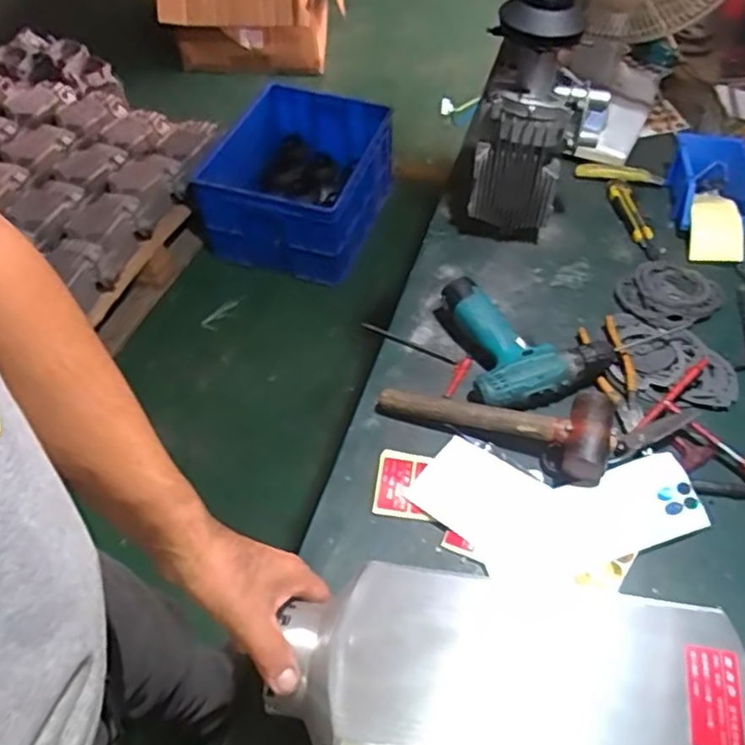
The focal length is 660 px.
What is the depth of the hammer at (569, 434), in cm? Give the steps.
Edges: (383, 391), (604, 471)
True size parallel to the image plane ≈ 28.2 cm
Size in pixels = √((604 - 383)² + (471 - 391)²) = 235 px
Distance = focal length × true size / size in pixels = 660 × 28.2 / 235 = 79.2 cm
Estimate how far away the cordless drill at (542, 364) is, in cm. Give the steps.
Edges: (442, 290), (608, 368)
True size parallel to the image plane ≈ 24.0 cm
Size in pixels = √((608 - 442)² + (368 - 290)²) = 183 px
Distance = focal length × true size / size in pixels = 660 × 24.0 / 183 = 86.6 cm
